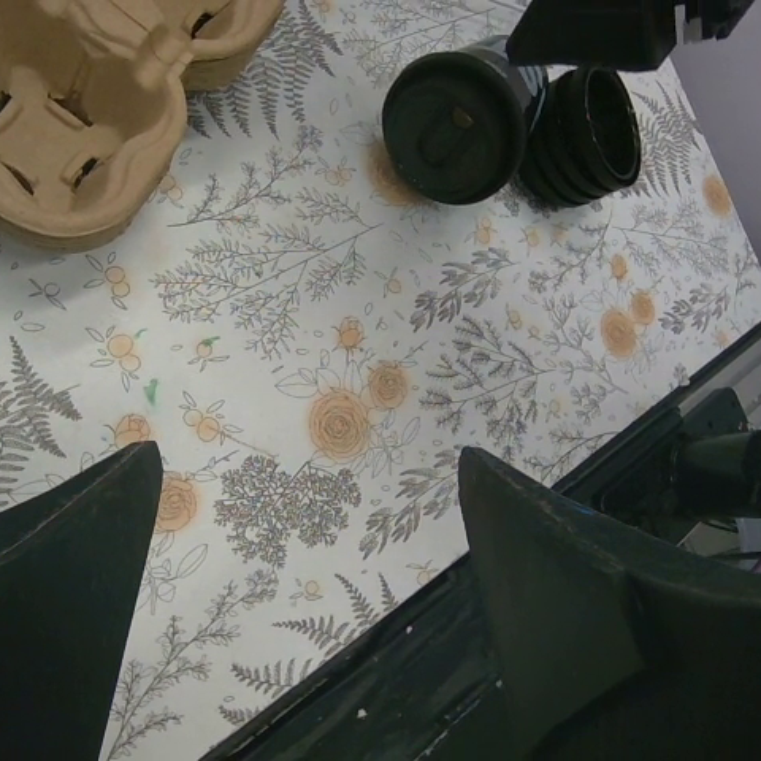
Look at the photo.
Is the lid @ (454,126) further left than the gripper is?

No.

What's the along-axis gap between the gripper tips and the lid @ (454,126)?

268 mm.

